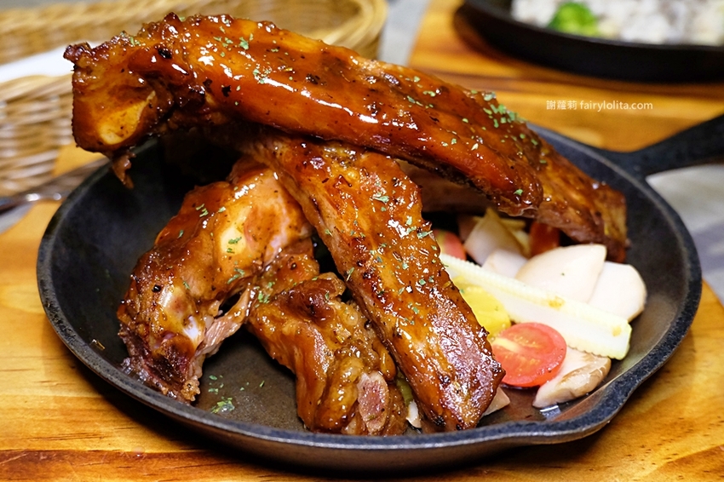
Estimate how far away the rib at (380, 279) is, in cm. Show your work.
Edge pixels: (272, 131), (474, 426)
Physical size ≈ 13.1 cm
Size in the image = √((474 - 272)² + (426 - 131)²) = 358 px
Focal length ≈ 800 px
Distance = focal length × physical size / size in the image = 800 × 13.1 / 358 = 29.3 cm
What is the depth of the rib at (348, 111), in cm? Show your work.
Edge pixels: (71, 107), (624, 197)
Physical size ≈ 21.8 cm
Size in the image = √((624 - 71)² + (197 - 107)²) = 560 px
Distance = focal length × physical size / size in the image = 800 × 21.8 / 560 = 31.1 cm
